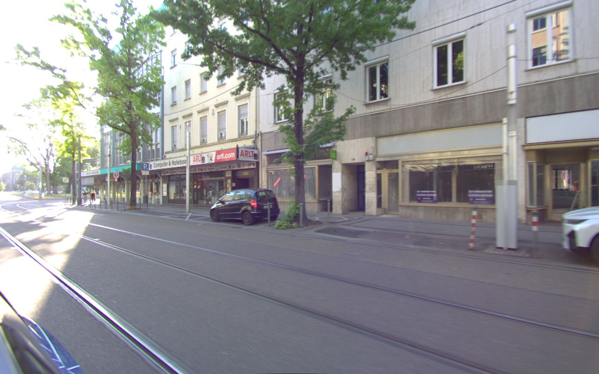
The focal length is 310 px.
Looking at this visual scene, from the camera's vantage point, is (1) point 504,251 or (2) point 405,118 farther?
(2) point 405,118

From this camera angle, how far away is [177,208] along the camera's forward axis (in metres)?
27.0

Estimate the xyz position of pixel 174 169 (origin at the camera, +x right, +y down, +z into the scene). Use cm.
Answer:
(-965, -128, 2496)

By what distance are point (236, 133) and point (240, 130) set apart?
38cm

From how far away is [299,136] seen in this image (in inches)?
497

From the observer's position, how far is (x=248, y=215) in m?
13.8

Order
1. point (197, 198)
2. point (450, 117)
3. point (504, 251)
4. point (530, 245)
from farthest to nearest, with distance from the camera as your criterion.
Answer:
point (197, 198) > point (450, 117) > point (530, 245) > point (504, 251)

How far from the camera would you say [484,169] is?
19.8m

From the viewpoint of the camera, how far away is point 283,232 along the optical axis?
1196 cm

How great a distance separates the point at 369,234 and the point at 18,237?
41.0ft

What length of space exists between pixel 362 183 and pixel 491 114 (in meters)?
7.45

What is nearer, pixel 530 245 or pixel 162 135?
pixel 530 245

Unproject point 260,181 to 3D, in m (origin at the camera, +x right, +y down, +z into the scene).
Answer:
(-2.23, -0.27, 20.48)

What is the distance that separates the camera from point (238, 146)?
22314 millimetres

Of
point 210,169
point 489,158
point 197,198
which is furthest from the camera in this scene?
point 197,198

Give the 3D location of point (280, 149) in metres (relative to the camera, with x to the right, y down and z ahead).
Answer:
(-0.90, -2.19, 19.34)

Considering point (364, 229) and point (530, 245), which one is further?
point (364, 229)

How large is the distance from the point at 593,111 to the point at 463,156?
3.92 meters

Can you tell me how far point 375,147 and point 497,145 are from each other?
16.4 feet

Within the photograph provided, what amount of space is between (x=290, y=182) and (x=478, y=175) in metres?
12.4

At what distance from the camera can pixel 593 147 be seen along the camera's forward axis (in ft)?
33.2

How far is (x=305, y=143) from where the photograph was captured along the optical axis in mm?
12864

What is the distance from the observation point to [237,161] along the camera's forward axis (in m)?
19.6
